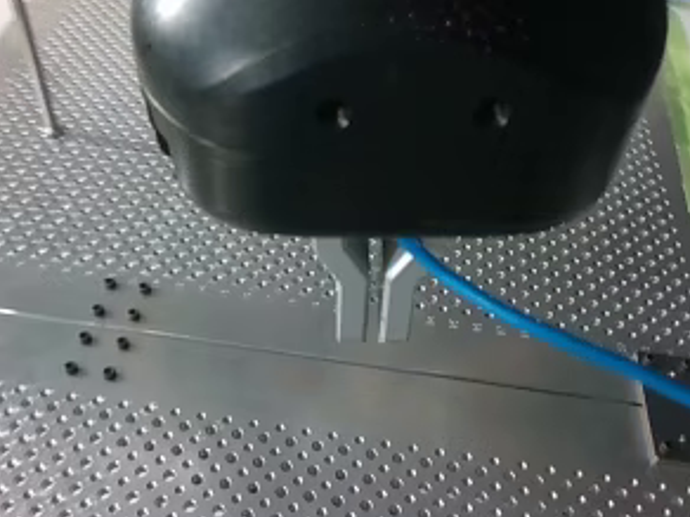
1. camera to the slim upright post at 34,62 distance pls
Roughly 0.685 m.
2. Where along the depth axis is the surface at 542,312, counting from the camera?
Roughly 0.630 m.
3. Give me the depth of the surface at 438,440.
Roughly 0.535 m.
